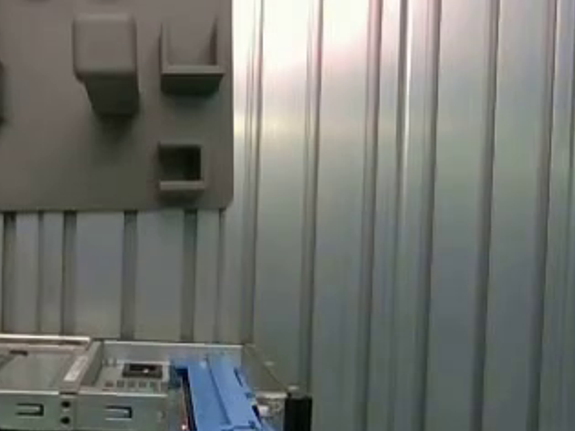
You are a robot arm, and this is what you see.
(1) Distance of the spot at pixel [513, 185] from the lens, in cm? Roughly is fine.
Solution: The camera is 51 centimetres from the spot at pixel [513, 185].
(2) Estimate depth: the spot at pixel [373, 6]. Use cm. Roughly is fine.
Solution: Its depth is about 50 centimetres.
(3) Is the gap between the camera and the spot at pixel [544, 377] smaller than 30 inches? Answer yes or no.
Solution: yes
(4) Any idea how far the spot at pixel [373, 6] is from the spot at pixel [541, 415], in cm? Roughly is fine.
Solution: Just about 30 centimetres.
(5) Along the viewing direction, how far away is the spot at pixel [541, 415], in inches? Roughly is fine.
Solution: Roughly 20 inches from the viewpoint.
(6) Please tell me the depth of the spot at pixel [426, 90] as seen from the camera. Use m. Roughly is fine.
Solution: Maybe 0.51 metres.
